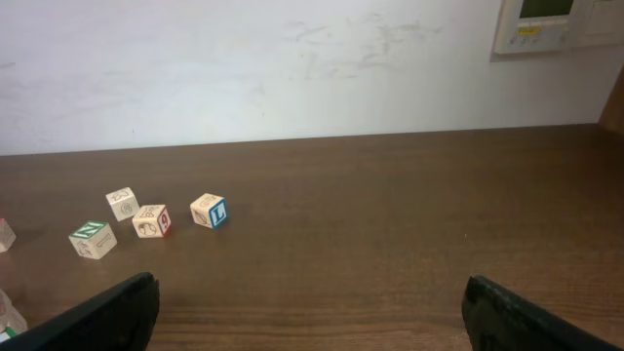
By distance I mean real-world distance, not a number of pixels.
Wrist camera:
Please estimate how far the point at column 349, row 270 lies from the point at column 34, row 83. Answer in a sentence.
As the crow flies, the point at column 349, row 270 to the point at column 34, row 83 is 670 mm.
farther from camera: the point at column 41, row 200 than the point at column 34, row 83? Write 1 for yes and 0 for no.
0
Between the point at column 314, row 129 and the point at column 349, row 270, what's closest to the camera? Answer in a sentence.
Depth-wise, of the point at column 314, row 129 and the point at column 349, row 270, the nearer is the point at column 349, row 270.
